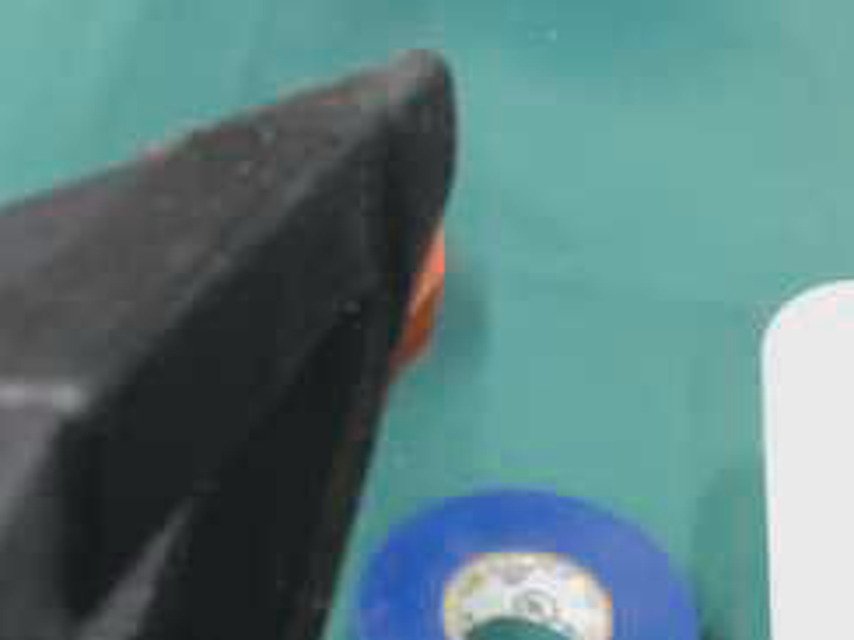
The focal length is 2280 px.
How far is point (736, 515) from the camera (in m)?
0.556
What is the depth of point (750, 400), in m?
0.596
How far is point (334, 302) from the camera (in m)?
0.126
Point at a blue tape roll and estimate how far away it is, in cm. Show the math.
Position in the image: (558, 561)
Opposite edges: (358, 624), (698, 624)
Span in the image = 698 − 358 = 340 px
Actual span ≈ 7.3 cm
Depth = focal length × actual span / span in the image = 2280 × 7.3 / 340 = 49.0 cm
